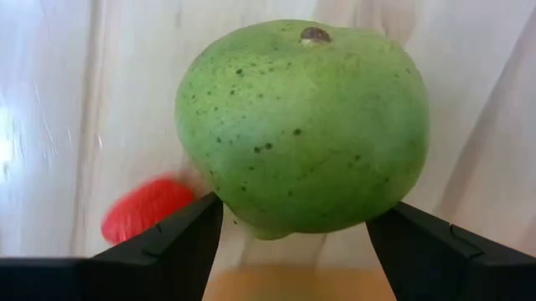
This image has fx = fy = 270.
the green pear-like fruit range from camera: 0.062 m.
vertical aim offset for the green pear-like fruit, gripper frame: Up 0.040 m.
